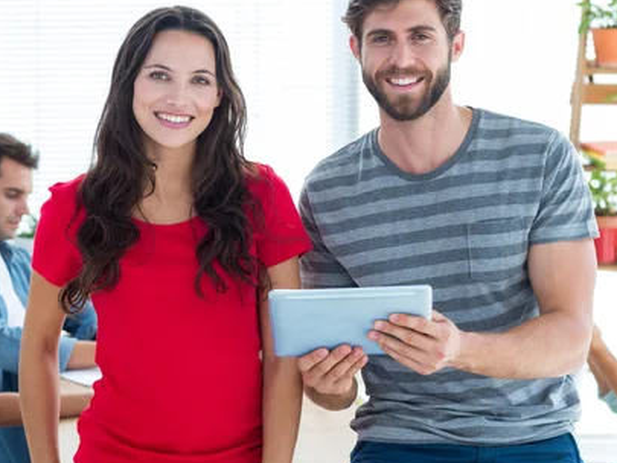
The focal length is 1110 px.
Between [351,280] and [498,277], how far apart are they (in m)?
0.28

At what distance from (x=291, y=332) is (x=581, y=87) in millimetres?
2494

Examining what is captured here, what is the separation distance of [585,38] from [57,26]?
1859mm

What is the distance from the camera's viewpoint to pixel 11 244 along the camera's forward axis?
312 cm

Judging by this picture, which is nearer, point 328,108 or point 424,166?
point 424,166

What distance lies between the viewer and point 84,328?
3.04 meters

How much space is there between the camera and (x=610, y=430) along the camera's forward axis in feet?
13.7

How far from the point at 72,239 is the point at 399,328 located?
583 mm

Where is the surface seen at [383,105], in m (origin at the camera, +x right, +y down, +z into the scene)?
(0.14, -0.23, 2.02)

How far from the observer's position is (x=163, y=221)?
1.87 metres

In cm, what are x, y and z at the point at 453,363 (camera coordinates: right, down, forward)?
(23, 21, 177)

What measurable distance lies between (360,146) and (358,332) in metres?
0.54

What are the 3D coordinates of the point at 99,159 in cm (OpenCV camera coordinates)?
(-36, -13, 191)

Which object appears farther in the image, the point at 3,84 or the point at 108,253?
the point at 3,84

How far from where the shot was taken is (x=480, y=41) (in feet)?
13.2

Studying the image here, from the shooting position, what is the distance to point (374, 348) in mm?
1707

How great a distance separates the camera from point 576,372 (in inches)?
79.4

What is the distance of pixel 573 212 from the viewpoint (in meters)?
1.98

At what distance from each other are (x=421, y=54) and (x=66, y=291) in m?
0.75

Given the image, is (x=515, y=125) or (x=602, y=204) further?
(x=602, y=204)

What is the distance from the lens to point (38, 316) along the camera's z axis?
1.88m
